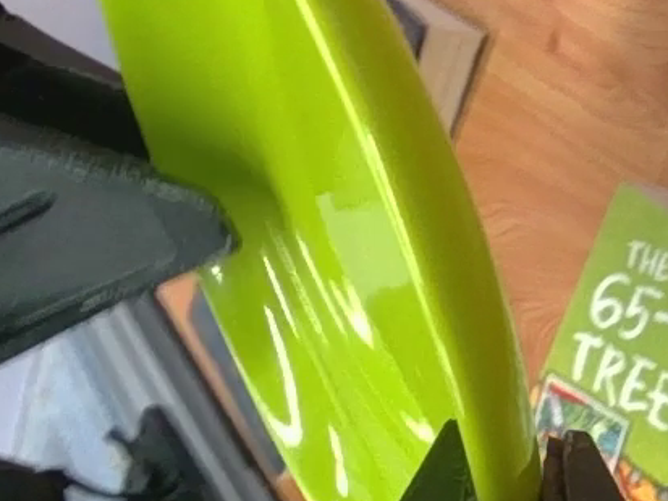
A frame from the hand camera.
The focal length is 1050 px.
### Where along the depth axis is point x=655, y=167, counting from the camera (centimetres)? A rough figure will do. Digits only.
33

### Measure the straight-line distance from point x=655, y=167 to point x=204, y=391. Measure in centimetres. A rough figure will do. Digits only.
35

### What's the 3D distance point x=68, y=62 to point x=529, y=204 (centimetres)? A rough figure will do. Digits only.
19

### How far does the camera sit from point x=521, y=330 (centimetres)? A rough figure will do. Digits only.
38

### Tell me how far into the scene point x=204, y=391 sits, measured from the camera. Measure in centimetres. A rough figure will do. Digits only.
61

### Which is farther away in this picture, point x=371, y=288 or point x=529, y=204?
point x=529, y=204

